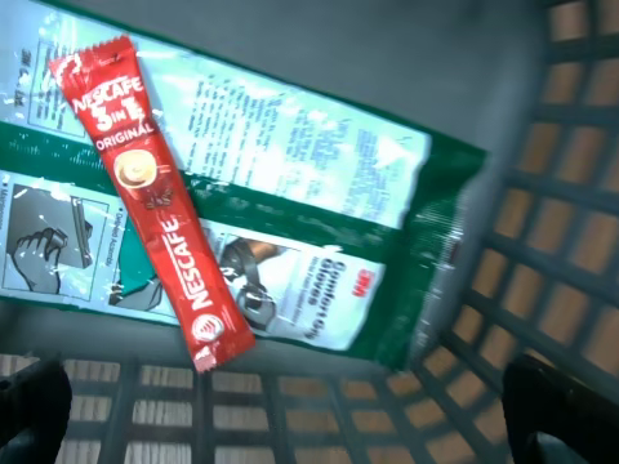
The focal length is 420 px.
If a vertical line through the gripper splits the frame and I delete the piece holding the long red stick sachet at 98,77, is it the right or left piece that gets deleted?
left
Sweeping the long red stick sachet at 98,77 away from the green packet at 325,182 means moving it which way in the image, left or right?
left
